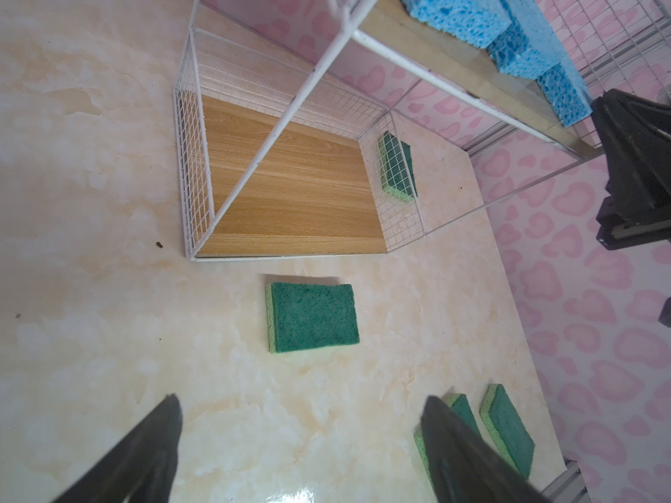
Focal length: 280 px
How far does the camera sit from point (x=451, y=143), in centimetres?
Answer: 79.0 cm
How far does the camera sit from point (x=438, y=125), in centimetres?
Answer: 75.6 cm
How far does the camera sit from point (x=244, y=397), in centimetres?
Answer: 26.4 cm
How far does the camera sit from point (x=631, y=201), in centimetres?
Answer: 23.1 cm
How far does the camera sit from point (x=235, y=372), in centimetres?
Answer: 26.6 cm
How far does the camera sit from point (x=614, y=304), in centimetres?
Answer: 64.1 cm
